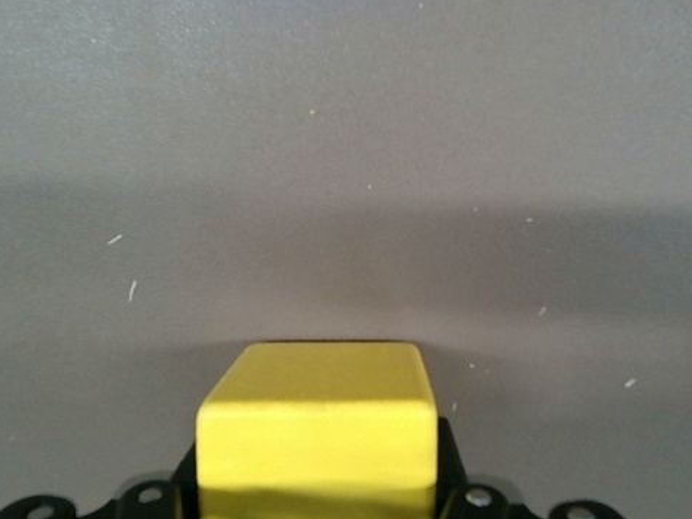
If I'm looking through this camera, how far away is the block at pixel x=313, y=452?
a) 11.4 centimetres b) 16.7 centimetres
a

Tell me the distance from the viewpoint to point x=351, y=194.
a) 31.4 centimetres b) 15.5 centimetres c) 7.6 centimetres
b

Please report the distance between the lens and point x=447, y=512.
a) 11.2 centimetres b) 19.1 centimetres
a

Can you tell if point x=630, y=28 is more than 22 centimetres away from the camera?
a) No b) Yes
a

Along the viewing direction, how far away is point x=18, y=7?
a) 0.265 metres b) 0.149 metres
b

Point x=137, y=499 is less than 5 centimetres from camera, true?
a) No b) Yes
a

